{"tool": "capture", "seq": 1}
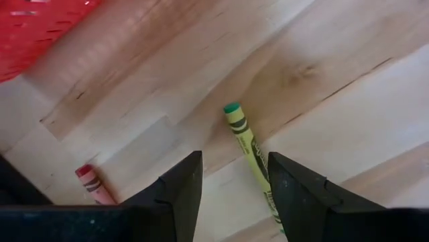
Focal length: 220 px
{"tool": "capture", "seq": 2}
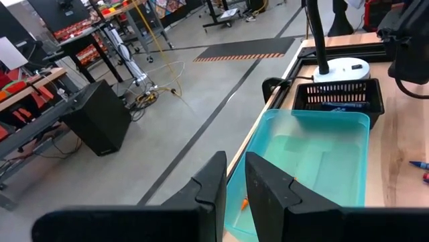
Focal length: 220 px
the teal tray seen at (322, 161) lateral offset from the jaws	right: 18.2 cm
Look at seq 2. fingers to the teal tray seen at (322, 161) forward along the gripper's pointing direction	25.3 cm
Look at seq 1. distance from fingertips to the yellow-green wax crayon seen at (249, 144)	1.2 cm
